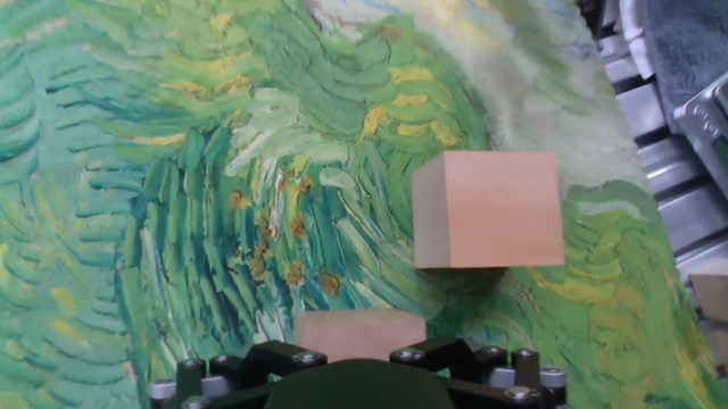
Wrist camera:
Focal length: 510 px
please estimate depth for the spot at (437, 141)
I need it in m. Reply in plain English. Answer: I'd estimate 0.315 m.
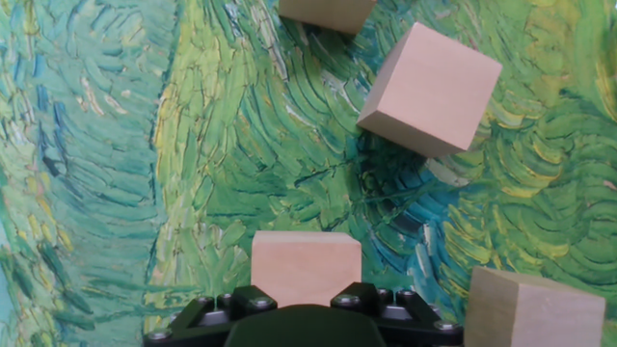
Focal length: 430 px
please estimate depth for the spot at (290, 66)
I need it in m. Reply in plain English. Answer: I'd estimate 0.309 m.
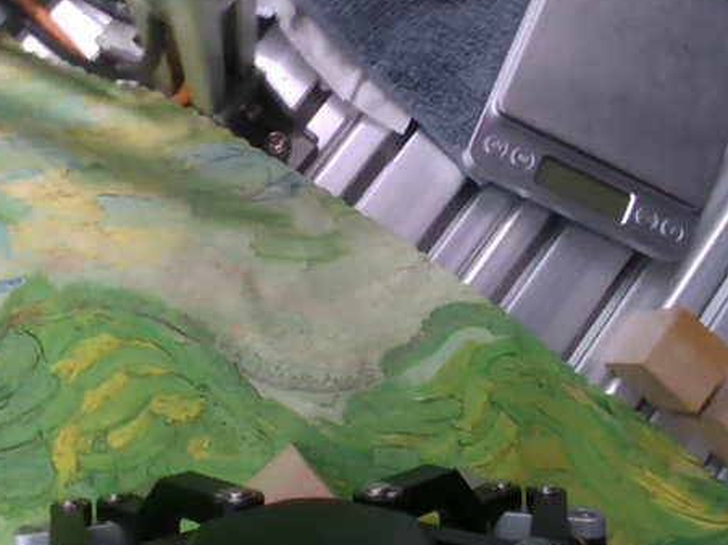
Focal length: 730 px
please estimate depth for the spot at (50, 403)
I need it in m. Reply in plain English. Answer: I'd estimate 0.284 m.
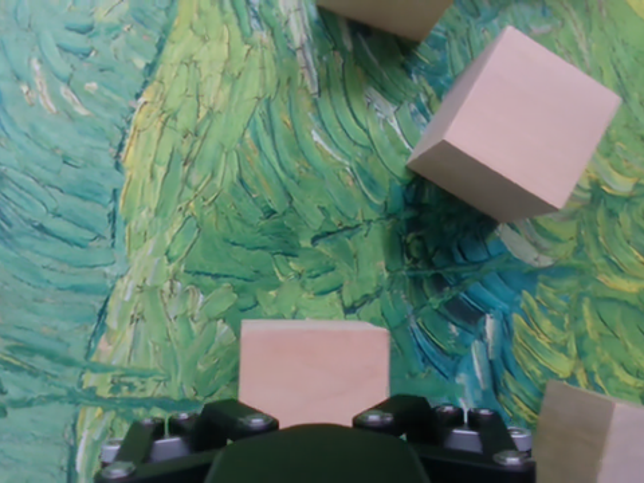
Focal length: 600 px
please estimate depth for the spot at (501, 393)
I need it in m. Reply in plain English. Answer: I'd estimate 0.311 m.
